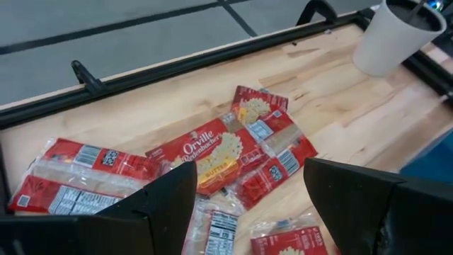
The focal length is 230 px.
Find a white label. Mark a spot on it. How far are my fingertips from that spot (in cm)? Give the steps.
Where the fingertips would meet: at (249, 169), depth ≈ 11.0 cm
White label: at (224, 222), depth ≈ 30.7 cm
Forward = object depth - fingertip depth = 30.7 - 11.0 = 19.7 cm
Right of the fingertips ≈ -1.6 cm
Down from the fingertips ≈ 10.5 cm
Straight-line distance = sqrt(forward^2 + right^2 + down^2) = sqrt(19.7^2 + (-1.6)^2 + 10.5^2) = 22.4 cm
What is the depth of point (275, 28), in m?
1.919
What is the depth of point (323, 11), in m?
0.636
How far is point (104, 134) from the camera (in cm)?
34.6
